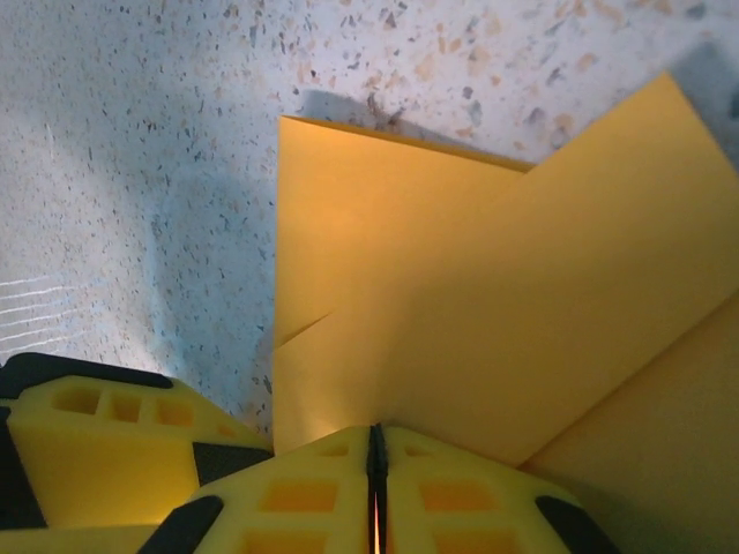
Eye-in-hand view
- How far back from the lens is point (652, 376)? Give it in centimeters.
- Approximately 5.7 cm.
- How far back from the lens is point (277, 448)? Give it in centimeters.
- Approximately 12.0 cm.
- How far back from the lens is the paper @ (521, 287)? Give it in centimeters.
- Approximately 6.5 cm.
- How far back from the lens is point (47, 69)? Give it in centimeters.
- Approximately 20.6 cm.
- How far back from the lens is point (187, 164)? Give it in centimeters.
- Approximately 13.2 cm.
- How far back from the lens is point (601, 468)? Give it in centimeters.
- Approximately 6.3 cm.
